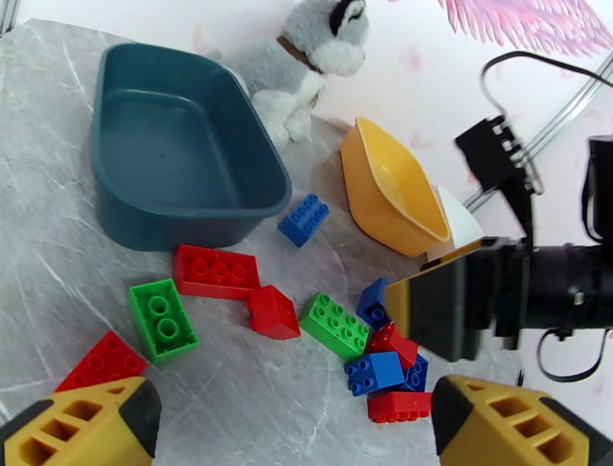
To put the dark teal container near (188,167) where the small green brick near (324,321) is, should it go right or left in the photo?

right

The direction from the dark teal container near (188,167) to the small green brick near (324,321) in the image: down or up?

down

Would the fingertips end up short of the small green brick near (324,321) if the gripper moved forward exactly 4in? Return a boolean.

True

